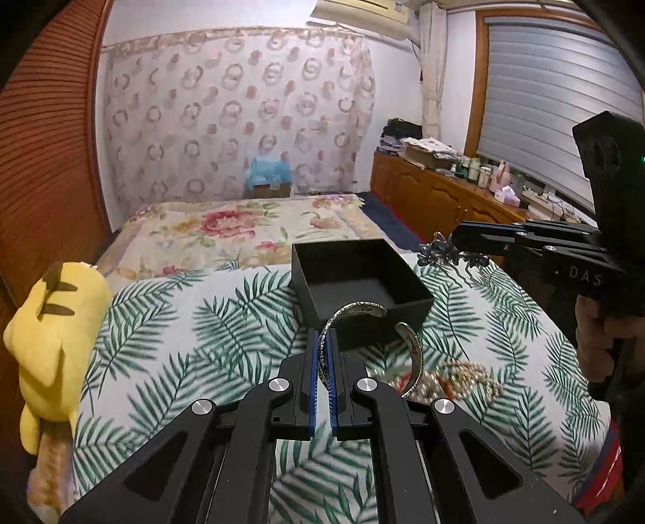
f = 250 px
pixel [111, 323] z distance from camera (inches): 8.9
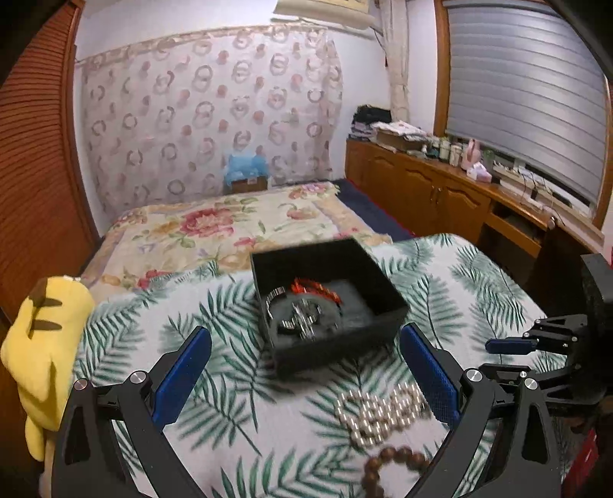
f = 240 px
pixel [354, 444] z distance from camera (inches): 5.8
